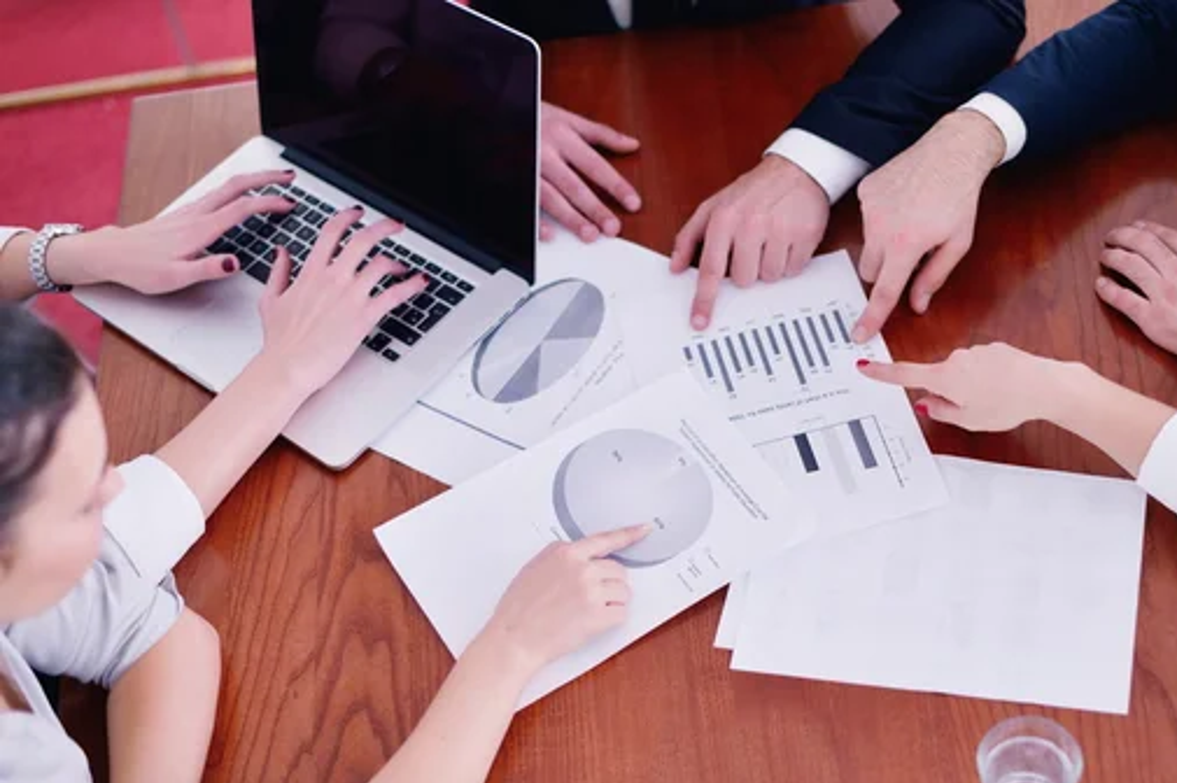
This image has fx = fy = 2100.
[request] What is the real-world size of the white paper at [600, 495] at its longest?
[reply] 0.28 m
[request] how far the laptop keyboard at [304, 238] from the white paper at [600, 495]
[reply] 0.39 m
